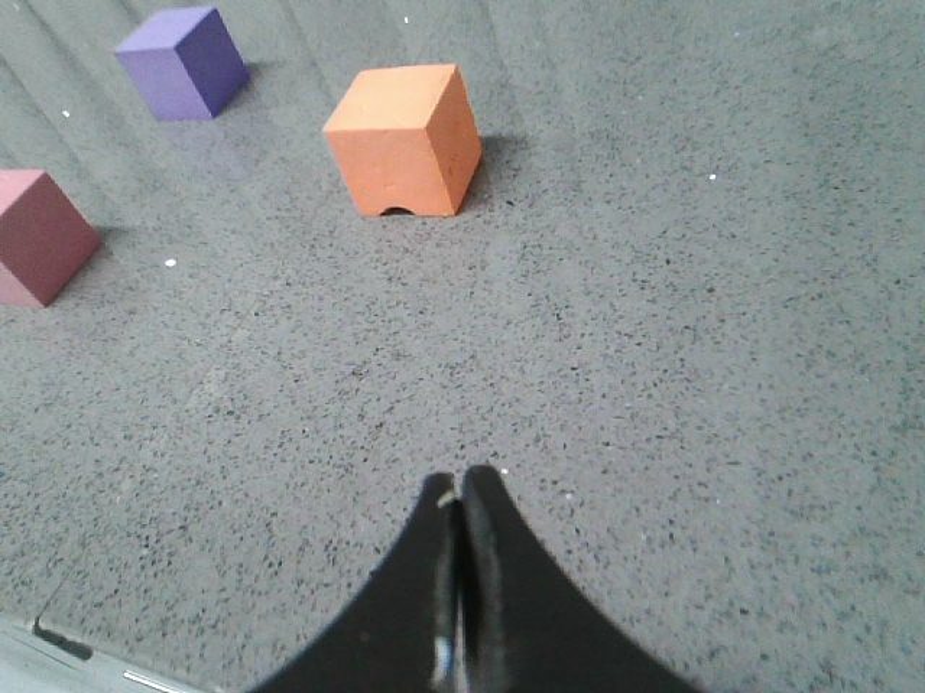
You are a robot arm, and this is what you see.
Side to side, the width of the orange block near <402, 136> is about 8.8 centimetres.
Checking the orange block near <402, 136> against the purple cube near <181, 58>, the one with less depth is the orange block.
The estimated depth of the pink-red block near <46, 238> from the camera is 43.4 centimetres.
